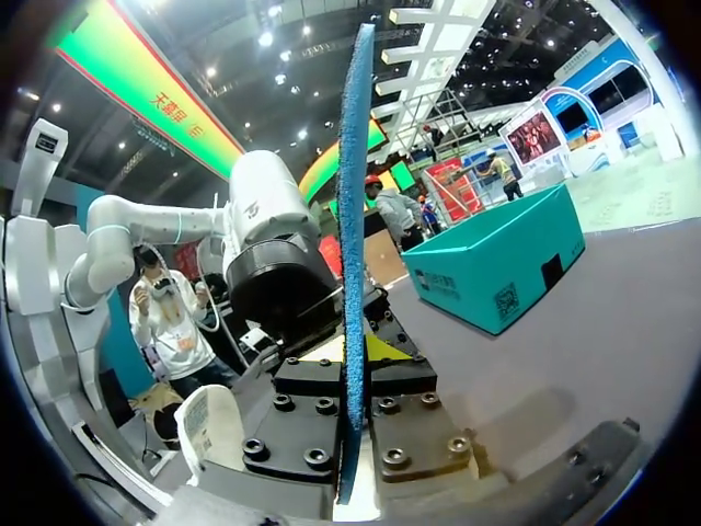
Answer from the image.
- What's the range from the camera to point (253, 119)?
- 513.8 cm, roughly.
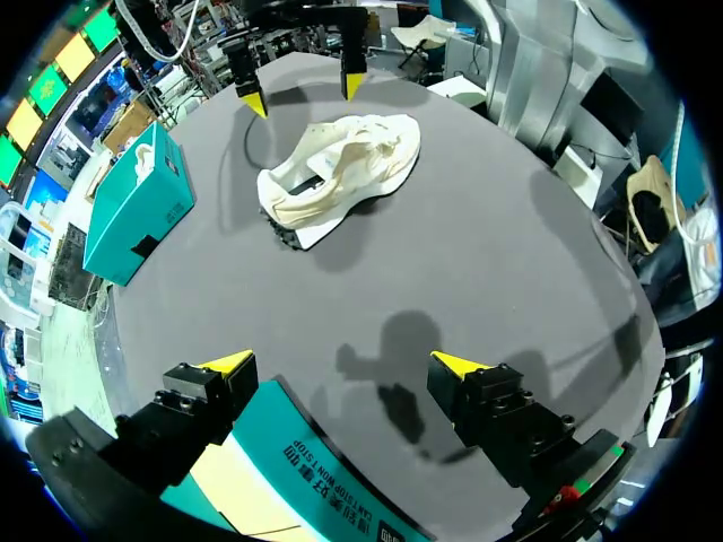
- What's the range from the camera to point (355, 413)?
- 25.9 cm, roughly.
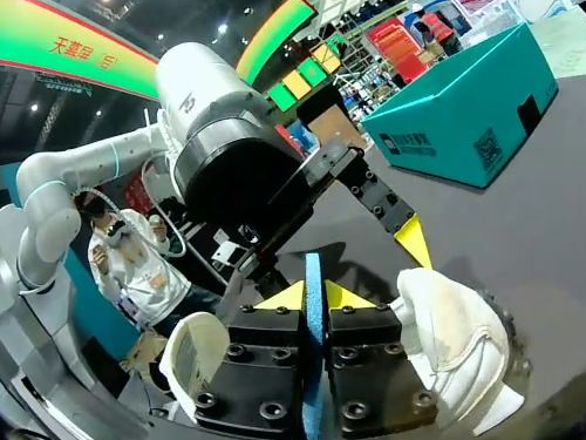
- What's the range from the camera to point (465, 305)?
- 8.2 cm, roughly.
